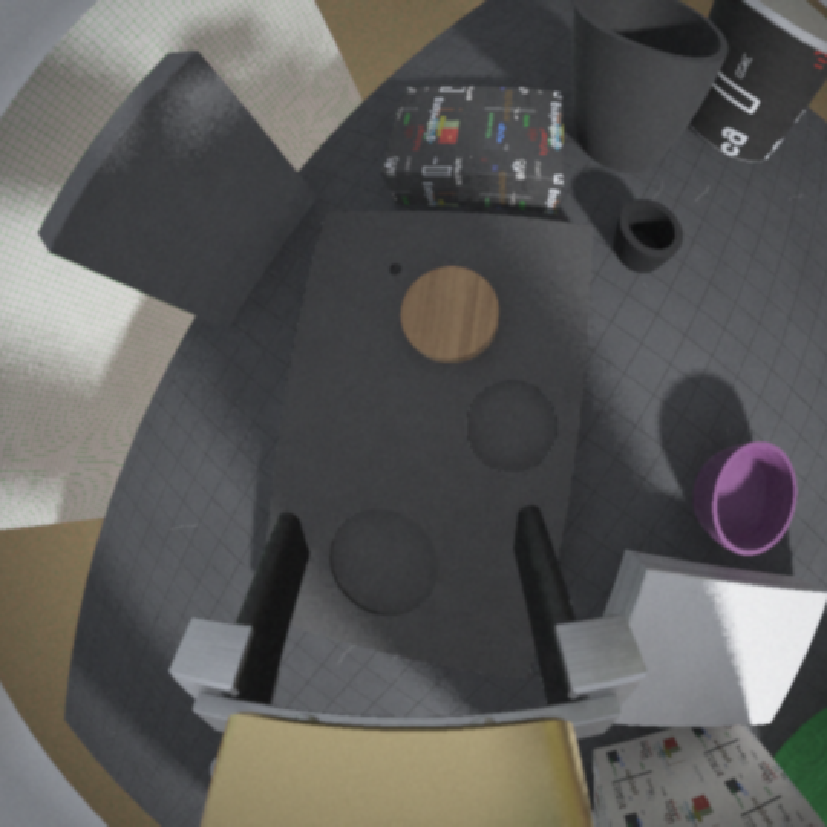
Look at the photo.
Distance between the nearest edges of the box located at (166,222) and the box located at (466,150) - 50 mm
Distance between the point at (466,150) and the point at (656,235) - 103 mm
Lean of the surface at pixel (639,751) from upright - 0 degrees
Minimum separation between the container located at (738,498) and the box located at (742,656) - 11 mm
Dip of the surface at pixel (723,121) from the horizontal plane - 90 degrees
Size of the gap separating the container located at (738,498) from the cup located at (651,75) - 147 mm
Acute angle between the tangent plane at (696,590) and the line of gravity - 90 degrees
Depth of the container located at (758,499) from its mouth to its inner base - 21 mm
